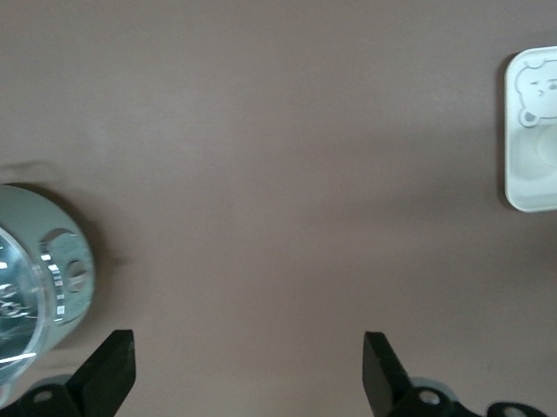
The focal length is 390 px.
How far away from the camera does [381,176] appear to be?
556mm

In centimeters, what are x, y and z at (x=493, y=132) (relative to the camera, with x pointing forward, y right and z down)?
(54.5, 30.1, -10.6)

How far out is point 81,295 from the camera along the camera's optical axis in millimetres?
513

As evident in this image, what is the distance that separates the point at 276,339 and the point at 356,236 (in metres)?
0.202

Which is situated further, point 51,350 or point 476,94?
point 51,350

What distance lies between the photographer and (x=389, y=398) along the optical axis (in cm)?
11.5

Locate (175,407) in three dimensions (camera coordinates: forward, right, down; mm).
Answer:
(624, -167, 322)

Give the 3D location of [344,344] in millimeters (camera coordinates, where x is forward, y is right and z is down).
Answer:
(603, 102, 210)

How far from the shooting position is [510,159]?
0.548 meters

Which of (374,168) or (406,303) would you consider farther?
(406,303)

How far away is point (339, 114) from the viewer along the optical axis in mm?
541

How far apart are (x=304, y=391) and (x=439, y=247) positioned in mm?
308

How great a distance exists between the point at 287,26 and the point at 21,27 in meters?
0.362

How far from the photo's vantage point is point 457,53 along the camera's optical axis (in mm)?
526

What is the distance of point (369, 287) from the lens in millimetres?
586

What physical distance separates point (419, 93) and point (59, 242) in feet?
1.693

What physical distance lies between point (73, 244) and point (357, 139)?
41.1 centimetres

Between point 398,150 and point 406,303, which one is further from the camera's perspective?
point 406,303

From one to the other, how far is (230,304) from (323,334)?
0.151 meters

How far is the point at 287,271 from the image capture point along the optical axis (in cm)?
58.1

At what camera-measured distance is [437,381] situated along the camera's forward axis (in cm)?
61.4
